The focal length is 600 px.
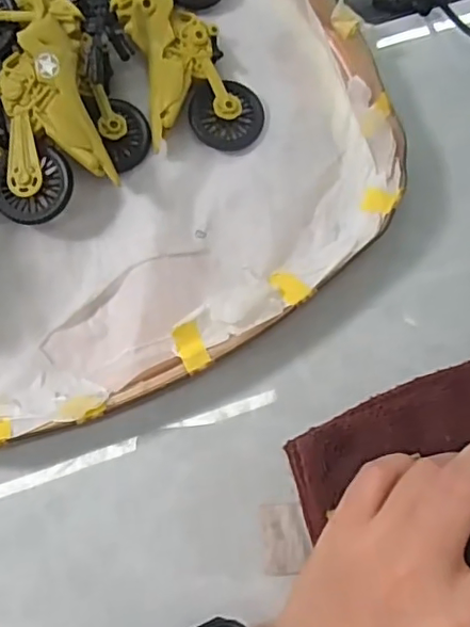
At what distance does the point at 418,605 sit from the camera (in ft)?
0.679

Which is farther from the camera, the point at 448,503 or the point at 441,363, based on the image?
the point at 441,363

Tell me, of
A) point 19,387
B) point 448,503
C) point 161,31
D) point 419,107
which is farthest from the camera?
point 419,107

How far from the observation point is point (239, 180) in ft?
0.992

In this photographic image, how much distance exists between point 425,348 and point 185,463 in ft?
0.425

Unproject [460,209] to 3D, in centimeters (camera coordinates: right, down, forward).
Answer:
(11.7, -5.4, 32.1)

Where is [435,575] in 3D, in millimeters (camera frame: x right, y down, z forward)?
(67, 88, 208)

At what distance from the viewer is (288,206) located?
0.303 metres

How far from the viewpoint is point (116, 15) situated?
301mm

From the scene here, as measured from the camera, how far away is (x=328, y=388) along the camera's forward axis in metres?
0.289

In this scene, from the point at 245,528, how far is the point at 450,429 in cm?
10.4

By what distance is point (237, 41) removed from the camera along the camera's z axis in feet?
1.060

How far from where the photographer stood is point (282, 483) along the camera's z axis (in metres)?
0.277

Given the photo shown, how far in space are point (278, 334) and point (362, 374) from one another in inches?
1.76

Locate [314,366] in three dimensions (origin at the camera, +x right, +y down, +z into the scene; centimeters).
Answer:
(3.8, 2.5, 29.0)

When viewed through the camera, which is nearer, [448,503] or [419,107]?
[448,503]

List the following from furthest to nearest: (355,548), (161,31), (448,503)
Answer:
(161,31)
(355,548)
(448,503)

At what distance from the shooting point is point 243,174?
0.303 m

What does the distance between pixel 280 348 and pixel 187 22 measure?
0.174 m

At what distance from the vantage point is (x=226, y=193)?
0.988 ft

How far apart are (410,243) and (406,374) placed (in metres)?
0.068

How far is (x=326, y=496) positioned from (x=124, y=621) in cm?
10.2

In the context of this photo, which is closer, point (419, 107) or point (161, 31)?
point (161, 31)
